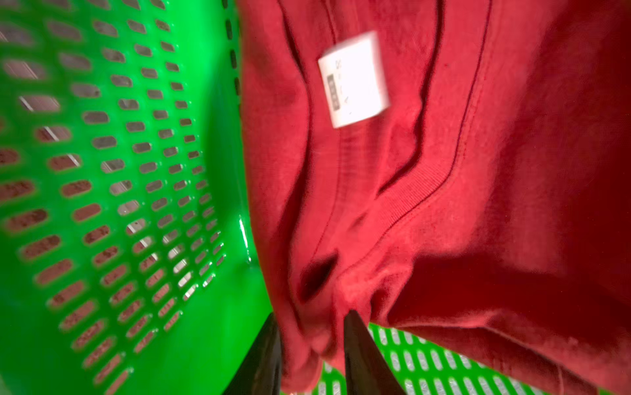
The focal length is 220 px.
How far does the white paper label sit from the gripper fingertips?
Around 9.5 centimeters.

